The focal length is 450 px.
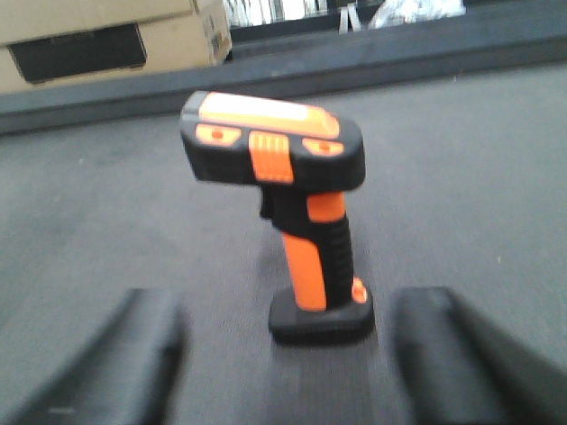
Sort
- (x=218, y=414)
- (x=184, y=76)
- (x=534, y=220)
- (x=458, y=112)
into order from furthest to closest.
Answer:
(x=184, y=76)
(x=458, y=112)
(x=534, y=220)
(x=218, y=414)

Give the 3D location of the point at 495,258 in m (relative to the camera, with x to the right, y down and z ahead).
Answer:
(0.177, 0.039, 0.377)

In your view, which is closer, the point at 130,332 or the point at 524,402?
the point at 524,402

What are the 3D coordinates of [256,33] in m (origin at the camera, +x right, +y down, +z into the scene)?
(-0.092, -0.618, 1.528)

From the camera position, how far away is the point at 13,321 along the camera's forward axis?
1.353ft

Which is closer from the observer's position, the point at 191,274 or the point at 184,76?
the point at 191,274

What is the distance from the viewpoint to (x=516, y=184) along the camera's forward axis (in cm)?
46.0

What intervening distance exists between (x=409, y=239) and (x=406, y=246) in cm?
1.1

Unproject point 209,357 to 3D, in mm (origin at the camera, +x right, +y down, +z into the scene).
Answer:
(-55, 109, 341)

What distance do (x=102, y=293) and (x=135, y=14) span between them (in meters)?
0.544

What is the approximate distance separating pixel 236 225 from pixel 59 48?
57.4 cm

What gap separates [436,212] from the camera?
1.457 feet

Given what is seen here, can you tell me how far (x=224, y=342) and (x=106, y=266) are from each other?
0.181 meters

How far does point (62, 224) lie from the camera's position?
54.9cm

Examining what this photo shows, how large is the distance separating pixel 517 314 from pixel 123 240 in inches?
15.24

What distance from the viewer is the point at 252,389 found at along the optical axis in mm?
312

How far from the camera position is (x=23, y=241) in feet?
1.735

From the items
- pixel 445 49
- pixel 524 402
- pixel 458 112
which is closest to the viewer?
pixel 524 402

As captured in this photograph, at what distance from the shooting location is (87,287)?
0.437 meters

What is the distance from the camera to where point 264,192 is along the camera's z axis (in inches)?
11.09

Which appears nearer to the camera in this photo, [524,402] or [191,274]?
[524,402]

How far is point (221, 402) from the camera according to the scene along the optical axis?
1.009 ft

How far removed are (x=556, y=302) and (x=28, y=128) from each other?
3.007ft
